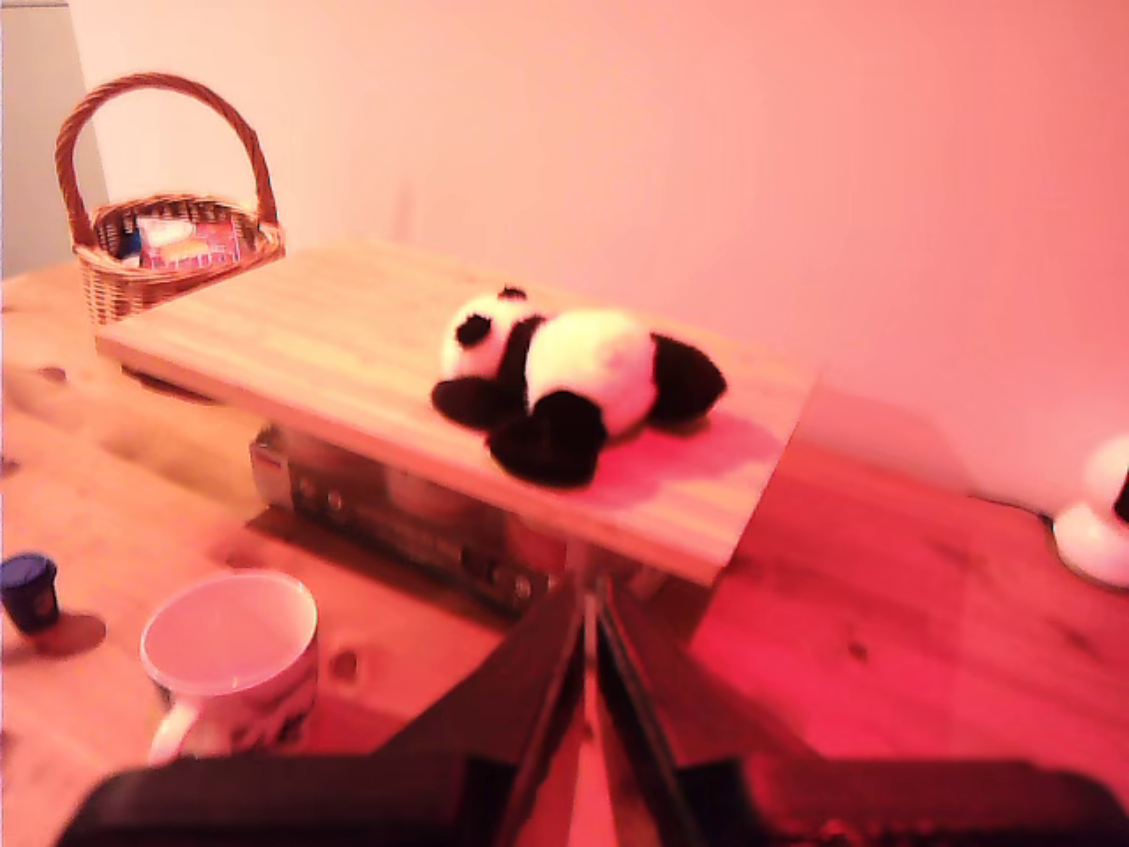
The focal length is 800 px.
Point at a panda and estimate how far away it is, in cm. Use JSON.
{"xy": [554, 387], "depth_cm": 46.7}
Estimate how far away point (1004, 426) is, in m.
0.724
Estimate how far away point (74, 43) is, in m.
1.047
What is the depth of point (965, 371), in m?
0.719
